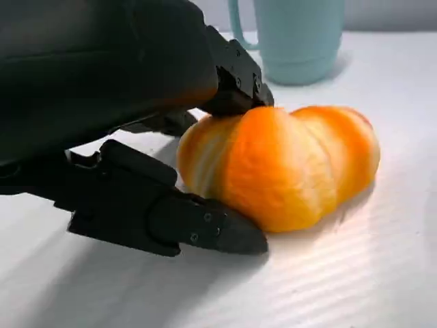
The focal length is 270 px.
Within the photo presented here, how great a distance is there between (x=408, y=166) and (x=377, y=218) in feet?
0.141

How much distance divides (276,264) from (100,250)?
95mm

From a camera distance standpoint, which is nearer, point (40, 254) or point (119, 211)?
point (119, 211)

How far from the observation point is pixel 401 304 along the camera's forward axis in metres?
0.097

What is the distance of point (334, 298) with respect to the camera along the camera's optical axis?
0.339ft

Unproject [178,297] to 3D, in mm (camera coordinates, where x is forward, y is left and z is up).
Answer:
(117, 19, -58)

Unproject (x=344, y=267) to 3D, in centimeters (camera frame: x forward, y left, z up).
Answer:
(11.2, -5.1, -4.3)

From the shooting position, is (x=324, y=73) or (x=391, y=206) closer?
(x=391, y=206)

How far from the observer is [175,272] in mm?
126

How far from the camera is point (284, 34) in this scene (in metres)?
0.226

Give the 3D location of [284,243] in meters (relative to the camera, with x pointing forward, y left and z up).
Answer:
(0.126, -0.029, -0.037)

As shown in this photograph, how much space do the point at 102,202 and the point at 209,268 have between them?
0.064 meters

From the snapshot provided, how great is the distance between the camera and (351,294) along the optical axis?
0.103 meters

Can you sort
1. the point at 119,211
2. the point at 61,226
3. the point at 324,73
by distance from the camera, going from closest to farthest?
1. the point at 119,211
2. the point at 61,226
3. the point at 324,73

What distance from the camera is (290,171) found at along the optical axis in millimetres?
106

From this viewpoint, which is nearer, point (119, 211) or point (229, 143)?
point (119, 211)

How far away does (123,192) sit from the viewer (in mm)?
84

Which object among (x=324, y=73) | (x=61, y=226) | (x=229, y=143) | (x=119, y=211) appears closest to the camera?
(x=119, y=211)

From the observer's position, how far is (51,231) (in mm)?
165

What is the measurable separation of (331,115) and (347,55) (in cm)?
19.6

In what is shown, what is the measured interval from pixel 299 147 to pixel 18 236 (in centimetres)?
17.9

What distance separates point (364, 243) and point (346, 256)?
1.1 cm

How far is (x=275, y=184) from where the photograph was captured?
10.6cm
